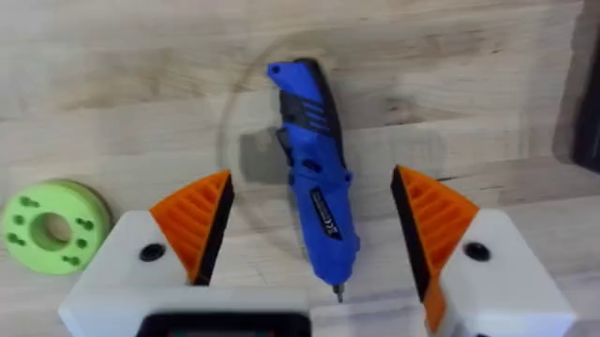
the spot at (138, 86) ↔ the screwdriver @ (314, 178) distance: 180 mm
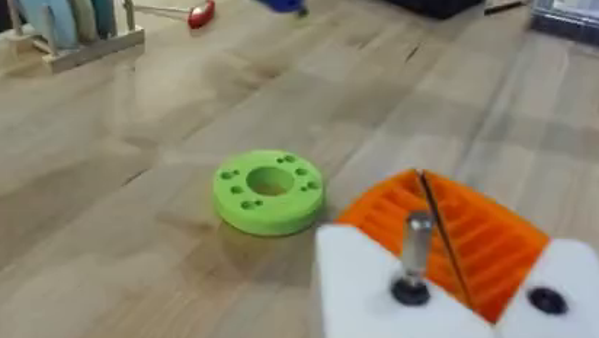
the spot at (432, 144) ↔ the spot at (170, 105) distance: 264 mm
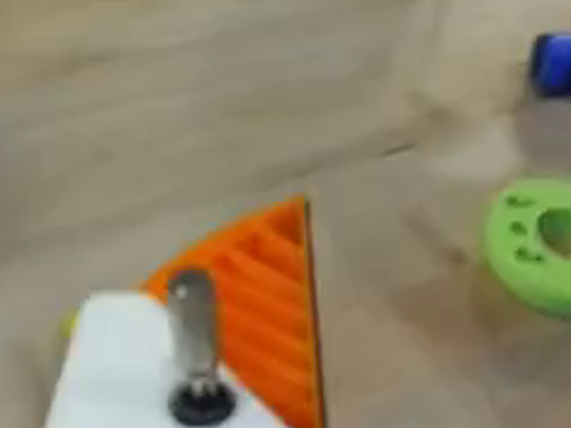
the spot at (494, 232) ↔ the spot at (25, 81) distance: 295 mm
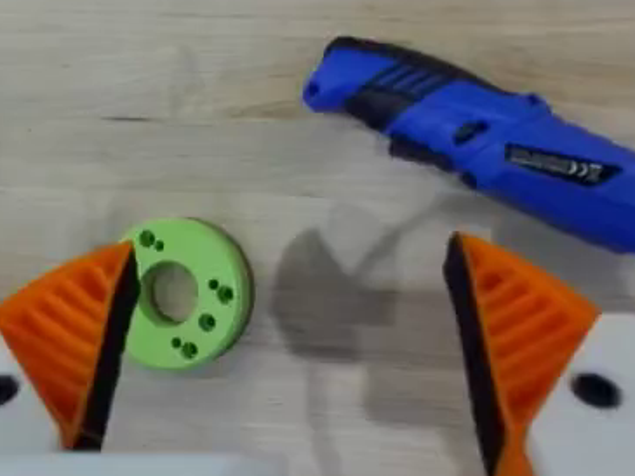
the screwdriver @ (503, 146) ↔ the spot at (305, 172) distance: 114 mm
